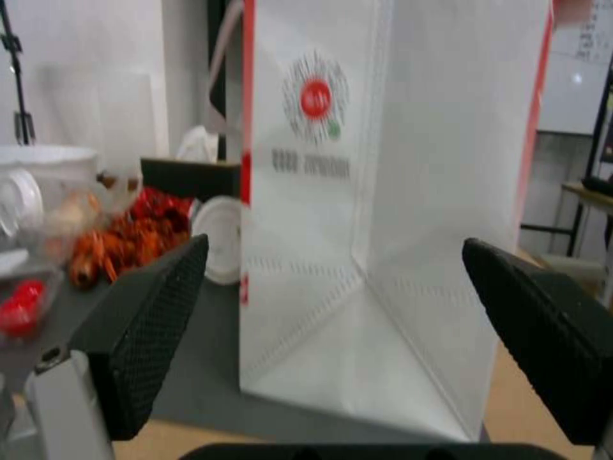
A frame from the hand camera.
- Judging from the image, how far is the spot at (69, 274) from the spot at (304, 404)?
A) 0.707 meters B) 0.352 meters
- B
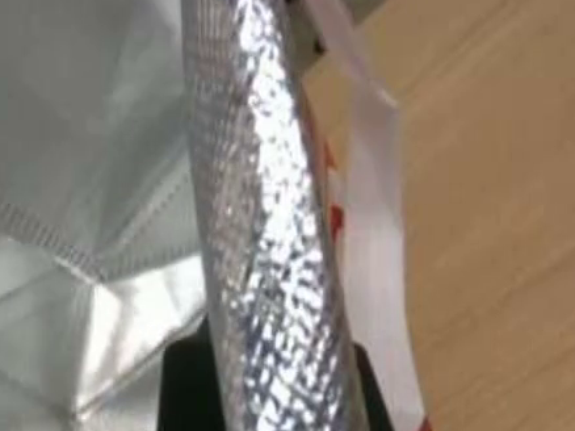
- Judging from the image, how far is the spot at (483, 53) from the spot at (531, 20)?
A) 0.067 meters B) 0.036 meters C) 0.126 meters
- B
